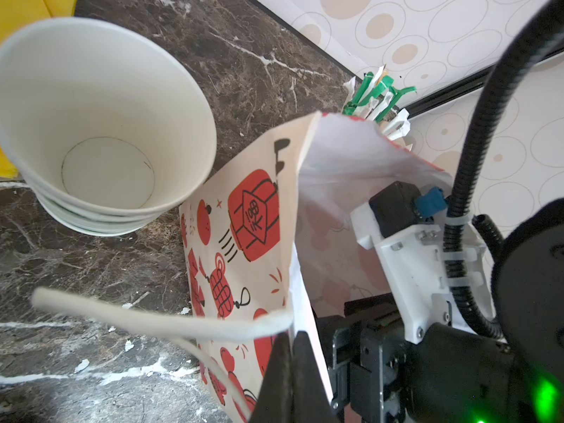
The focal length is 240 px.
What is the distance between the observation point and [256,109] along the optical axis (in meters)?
0.408

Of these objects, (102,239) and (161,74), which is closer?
(161,74)

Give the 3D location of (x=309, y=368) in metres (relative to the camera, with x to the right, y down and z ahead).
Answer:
(0.008, 0.045, 0.072)

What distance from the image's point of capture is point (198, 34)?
1.184 ft

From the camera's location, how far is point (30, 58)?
0.104 metres

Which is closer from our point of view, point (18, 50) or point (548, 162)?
point (18, 50)

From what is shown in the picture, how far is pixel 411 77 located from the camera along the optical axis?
650mm

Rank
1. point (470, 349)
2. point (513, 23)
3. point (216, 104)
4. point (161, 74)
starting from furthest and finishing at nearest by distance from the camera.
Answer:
point (513, 23)
point (216, 104)
point (161, 74)
point (470, 349)

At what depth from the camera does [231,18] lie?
1.308ft

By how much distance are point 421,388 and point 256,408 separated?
114 mm

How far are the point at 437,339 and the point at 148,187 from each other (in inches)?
9.34

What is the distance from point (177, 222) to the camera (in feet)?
1.016

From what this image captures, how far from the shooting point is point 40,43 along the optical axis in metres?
0.104

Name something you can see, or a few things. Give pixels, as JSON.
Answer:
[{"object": "cord handle", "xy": [156, 322]}]

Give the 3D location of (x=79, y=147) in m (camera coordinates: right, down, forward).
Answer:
(-0.155, -0.046, 0.187)

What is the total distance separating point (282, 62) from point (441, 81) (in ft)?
1.658

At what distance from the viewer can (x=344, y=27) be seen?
1.710 feet

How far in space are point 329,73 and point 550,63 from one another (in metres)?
0.514
